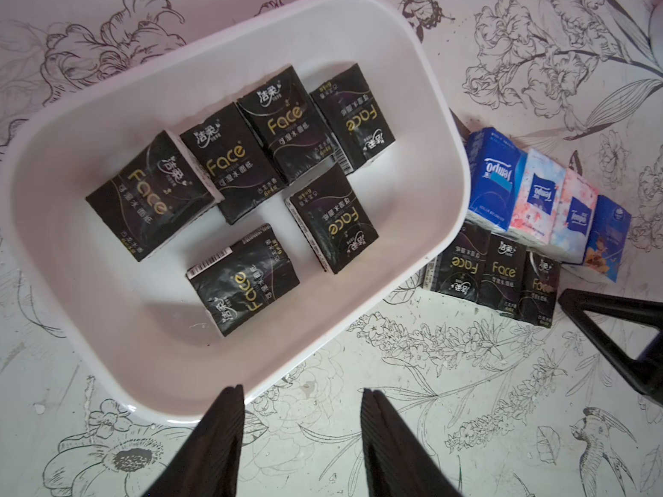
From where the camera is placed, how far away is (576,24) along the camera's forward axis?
33.9cm

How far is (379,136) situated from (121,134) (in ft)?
0.545

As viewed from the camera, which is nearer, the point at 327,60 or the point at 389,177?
the point at 327,60

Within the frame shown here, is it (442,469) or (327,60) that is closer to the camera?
(327,60)

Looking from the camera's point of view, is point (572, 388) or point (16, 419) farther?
point (572, 388)

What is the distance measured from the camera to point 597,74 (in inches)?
13.91

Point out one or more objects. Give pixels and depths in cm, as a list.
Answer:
- white storage box [436,137]: 20.4 cm

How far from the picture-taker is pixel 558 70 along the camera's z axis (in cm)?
32.9

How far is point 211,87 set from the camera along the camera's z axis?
0.546 feet

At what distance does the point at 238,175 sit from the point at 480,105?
0.247 meters

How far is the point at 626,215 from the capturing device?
13.02 inches

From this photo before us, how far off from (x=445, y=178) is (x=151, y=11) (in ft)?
0.755

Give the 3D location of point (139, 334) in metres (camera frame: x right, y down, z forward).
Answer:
(-0.116, 0.048, 0.164)

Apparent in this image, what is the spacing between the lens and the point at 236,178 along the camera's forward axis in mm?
181

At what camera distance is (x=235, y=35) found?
140 millimetres

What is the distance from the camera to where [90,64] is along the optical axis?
17.0 cm

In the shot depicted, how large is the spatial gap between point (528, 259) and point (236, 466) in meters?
0.297

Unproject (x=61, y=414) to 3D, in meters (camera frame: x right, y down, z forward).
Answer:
(-0.173, 0.100, 0.170)
